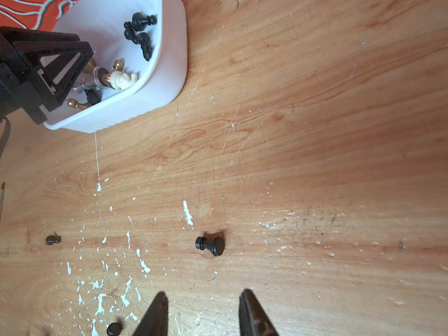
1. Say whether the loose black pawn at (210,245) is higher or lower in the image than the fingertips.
higher
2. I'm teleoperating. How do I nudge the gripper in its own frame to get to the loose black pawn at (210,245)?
right 0.004 m; down 0.065 m; forward 0.103 m
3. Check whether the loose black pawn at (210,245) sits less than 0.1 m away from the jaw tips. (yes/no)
no
